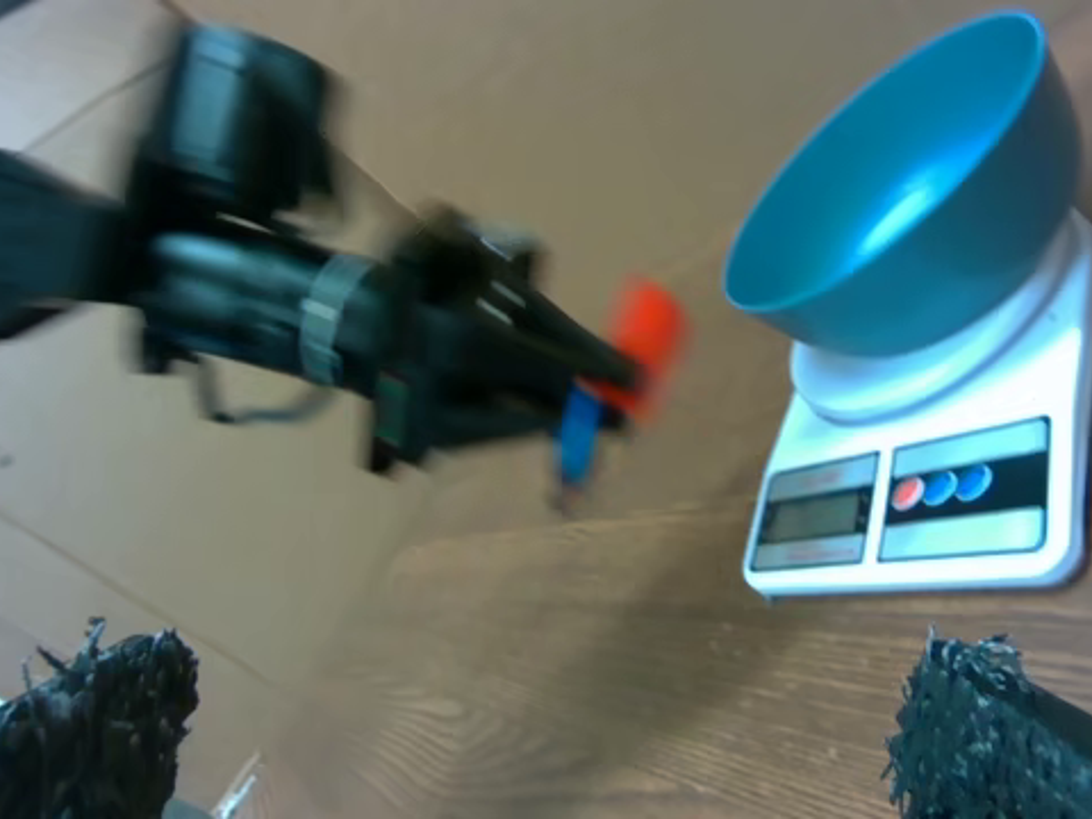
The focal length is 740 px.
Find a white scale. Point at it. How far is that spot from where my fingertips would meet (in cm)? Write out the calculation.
Where the fingertips would meet: at (554, 677), depth ≈ 9.5 cm
White scale: at (922, 497), depth ≈ 30.1 cm
Ahead = object depth - fingertip depth = 30.1 - 9.5 = 20.6 cm
Right of the fingertips ≈ 15.0 cm
Down from the fingertips ≈ 0.2 cm
Distance = sqrt(ahead^2 + right^2 + down^2) = sqrt(20.6^2 + 15.0^2 + 0.2^2) = 25.5 cm
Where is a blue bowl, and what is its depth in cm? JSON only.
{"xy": [883, 194], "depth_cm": 39.3}
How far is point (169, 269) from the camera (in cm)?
28.2
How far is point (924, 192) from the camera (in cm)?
37.8
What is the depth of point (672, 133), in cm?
72.5
